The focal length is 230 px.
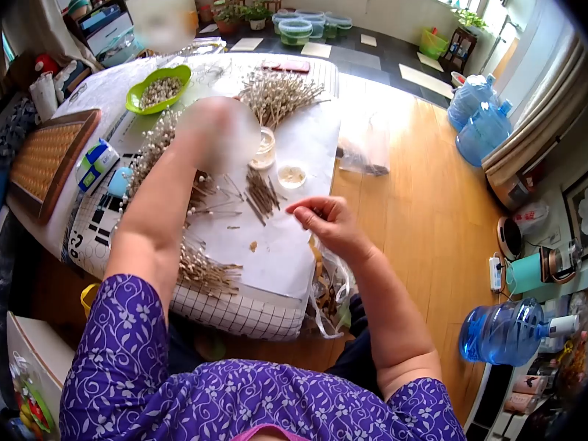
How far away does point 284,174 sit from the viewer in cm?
48.8

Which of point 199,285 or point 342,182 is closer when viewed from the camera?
point 199,285

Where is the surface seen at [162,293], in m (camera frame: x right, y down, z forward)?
(-0.147, 0.084, 0.214)

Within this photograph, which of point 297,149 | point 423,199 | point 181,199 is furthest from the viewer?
point 423,199

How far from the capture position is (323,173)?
1.639 feet

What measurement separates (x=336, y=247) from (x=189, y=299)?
29.4cm

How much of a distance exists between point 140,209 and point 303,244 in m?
0.299

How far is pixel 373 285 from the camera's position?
28.3 cm

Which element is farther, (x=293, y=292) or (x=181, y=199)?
(x=293, y=292)

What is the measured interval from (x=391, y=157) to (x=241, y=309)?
3.113ft

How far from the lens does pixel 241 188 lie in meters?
0.470

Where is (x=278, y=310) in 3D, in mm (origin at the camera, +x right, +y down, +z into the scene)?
(-28, 165, 390)

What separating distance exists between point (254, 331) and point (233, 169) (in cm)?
33.6

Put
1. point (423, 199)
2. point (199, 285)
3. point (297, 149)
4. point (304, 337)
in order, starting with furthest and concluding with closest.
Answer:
point (423, 199)
point (304, 337)
point (297, 149)
point (199, 285)

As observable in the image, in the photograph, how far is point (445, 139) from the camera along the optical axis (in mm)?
1126

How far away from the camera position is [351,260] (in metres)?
0.293

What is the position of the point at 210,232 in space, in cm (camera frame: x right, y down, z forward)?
(-16.8, 2.5, 43.5)

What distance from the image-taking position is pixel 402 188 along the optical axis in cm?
96.0

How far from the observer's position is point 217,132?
1.519ft

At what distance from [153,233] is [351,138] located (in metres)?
0.929

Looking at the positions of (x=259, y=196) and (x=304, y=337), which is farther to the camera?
(x=304, y=337)

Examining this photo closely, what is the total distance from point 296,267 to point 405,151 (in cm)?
95.0

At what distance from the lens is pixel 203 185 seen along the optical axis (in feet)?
1.466
